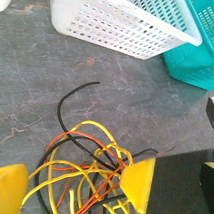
Which has the lower depth value, the point at (179,128) or the grey marbled worktop near (15,89)? The grey marbled worktop near (15,89)
From the point at (27,111), how far is the grey marbled worktop near (15,89)? No need to be exact. Spell it out. Three centimetres
Going by depth from the camera, is the point at (103,84) the nearer one relative to the point at (198,117)? (Y/N) Y
Is the point at (62,130) at less than 9.9 centimetres from the camera? (Y/N) N
Is the point at (211,129) nearer than 80 centimetres to the camera or not? (Y/N) Y
